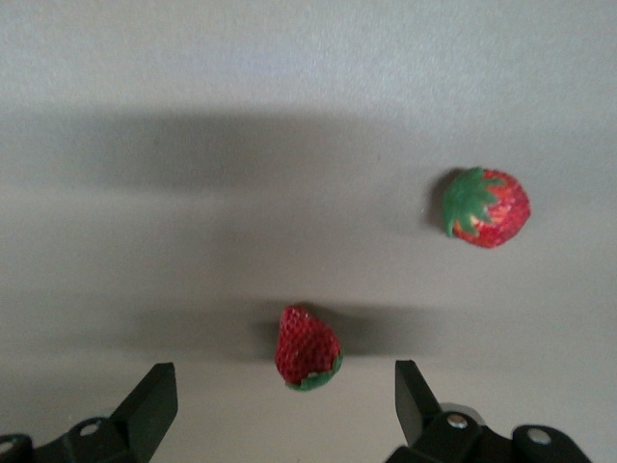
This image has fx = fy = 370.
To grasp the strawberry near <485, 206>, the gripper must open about 1 inch.
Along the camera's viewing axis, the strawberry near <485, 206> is 5 inches out.
